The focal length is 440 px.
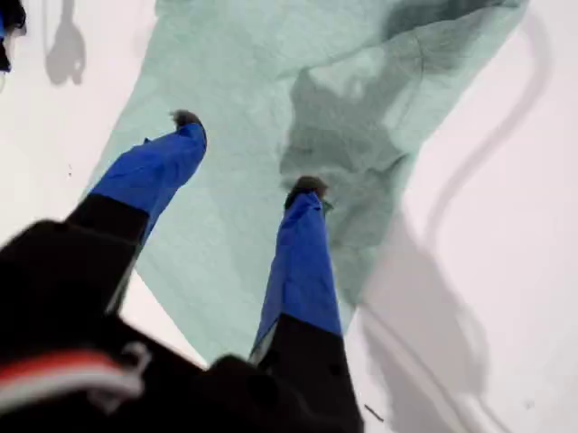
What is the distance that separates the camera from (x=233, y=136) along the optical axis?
1.065ft

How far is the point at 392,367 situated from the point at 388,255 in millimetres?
81

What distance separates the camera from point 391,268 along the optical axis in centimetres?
29.3

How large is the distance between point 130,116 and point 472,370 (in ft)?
1.044

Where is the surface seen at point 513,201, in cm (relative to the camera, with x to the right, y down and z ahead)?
(12.8, -0.8, 25.2)

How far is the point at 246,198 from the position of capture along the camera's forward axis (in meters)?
0.333

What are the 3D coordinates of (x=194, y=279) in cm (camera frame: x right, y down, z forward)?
(-7.8, 5.3, 37.5)

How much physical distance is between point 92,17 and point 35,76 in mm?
97

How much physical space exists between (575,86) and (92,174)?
369mm

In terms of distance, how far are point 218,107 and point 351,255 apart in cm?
14.4

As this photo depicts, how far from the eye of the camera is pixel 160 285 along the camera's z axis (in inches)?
15.58

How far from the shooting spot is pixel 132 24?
349 mm

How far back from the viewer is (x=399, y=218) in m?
0.283

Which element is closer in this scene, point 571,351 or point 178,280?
point 571,351

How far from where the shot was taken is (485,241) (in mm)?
263

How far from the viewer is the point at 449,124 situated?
0.258 metres

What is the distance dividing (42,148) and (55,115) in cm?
4.1

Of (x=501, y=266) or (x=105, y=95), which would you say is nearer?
(x=501, y=266)

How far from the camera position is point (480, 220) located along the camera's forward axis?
0.262m

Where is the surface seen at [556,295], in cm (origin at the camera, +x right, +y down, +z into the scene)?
(15.3, 4.5, 25.3)
